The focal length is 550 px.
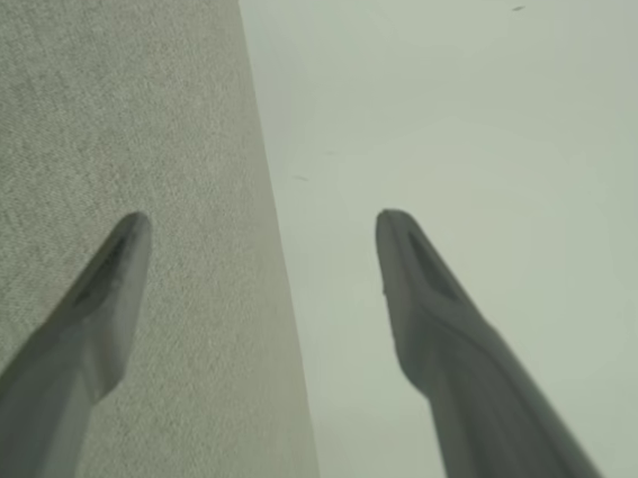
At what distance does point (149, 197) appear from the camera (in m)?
0.229

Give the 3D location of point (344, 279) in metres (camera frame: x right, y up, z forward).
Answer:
(0.036, -0.057, 0.785)

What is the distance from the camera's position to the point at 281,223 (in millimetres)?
739

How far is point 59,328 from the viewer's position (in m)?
0.077

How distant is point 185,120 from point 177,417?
0.146 meters

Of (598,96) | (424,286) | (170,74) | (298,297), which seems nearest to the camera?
(424,286)

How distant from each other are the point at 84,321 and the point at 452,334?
55 millimetres

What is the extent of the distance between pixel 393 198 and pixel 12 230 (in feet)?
1.928

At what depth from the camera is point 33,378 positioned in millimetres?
69

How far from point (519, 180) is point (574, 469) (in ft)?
2.143

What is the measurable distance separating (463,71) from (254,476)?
47.0 cm

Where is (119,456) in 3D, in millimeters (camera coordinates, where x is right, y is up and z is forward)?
(-78, -86, 211)

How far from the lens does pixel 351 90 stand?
2.103 feet

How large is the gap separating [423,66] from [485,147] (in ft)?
0.402

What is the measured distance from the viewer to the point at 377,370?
872mm

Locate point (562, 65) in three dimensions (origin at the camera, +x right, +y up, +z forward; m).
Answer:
(0.258, 0.186, 0.602)

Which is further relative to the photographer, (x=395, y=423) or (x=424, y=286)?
(x=395, y=423)

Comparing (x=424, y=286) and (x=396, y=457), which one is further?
(x=396, y=457)

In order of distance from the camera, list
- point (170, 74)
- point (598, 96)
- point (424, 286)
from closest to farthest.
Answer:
point (424, 286), point (170, 74), point (598, 96)

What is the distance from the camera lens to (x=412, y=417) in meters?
0.912

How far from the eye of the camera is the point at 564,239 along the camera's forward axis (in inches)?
27.91

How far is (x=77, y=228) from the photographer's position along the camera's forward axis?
182mm

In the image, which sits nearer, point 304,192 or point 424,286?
point 424,286
